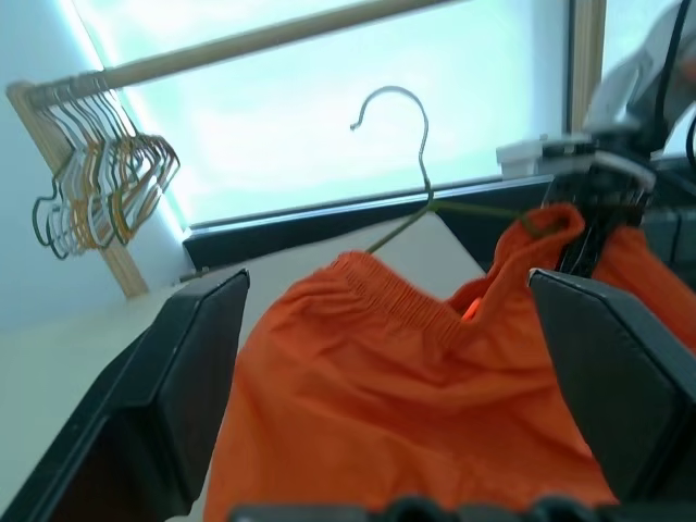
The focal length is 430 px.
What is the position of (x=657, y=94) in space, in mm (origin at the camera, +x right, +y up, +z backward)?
(225, 120, -306)

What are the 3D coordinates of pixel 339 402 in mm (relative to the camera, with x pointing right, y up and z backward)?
(-3, -81, -244)

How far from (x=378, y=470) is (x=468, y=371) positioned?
8.2cm

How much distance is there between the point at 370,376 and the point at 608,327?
18.9cm

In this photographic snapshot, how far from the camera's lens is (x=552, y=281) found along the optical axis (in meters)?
0.099

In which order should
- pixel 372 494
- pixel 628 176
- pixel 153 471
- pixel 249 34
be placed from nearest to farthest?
1. pixel 153 471
2. pixel 372 494
3. pixel 628 176
4. pixel 249 34

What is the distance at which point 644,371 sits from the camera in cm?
6.7

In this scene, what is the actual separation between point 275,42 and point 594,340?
2.092 ft

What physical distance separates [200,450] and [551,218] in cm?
29.5

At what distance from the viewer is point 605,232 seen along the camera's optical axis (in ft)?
0.991

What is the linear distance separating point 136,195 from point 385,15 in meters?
0.451

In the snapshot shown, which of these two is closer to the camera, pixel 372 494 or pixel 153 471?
pixel 153 471

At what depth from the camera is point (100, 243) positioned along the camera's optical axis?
558mm

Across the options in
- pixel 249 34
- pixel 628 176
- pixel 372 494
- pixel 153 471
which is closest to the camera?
pixel 153 471

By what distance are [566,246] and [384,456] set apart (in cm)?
19.1

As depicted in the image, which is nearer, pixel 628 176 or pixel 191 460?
pixel 191 460

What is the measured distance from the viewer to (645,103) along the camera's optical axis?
0.309 meters

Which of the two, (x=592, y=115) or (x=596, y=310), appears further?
(x=592, y=115)

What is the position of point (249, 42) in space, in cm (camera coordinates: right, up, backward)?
(-13.3, 30.1, -59.4)

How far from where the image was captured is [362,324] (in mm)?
264

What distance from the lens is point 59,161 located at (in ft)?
2.038

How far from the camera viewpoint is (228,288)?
0.304 feet

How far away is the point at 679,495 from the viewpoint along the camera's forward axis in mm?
63
